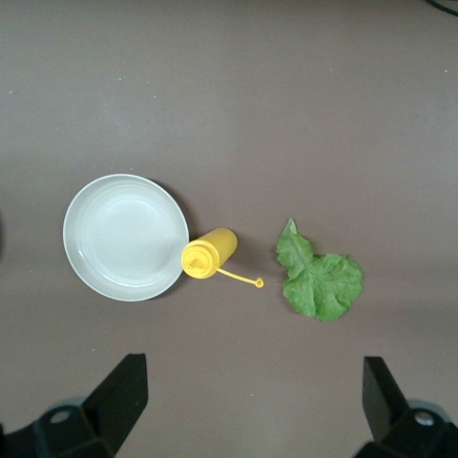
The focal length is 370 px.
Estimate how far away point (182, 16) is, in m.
0.538
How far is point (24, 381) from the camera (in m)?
0.634
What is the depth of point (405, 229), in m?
0.570
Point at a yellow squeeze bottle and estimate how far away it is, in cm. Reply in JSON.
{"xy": [205, 255], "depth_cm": 43.7}
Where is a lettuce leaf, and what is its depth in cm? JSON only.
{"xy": [323, 285], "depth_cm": 57.4}
